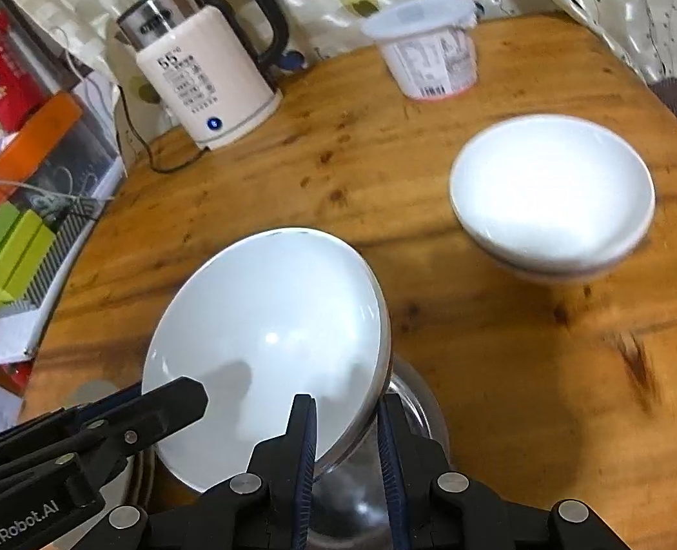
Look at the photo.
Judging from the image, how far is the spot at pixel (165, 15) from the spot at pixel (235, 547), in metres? About 0.525 metres
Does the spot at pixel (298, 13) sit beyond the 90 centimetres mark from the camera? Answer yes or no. No
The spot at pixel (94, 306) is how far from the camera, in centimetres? About 41.4 centimetres
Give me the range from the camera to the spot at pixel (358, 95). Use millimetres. About 440 millimetres
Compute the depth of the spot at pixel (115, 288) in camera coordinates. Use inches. About 16.3 inches
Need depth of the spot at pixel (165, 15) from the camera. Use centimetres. About 37.5 centimetres
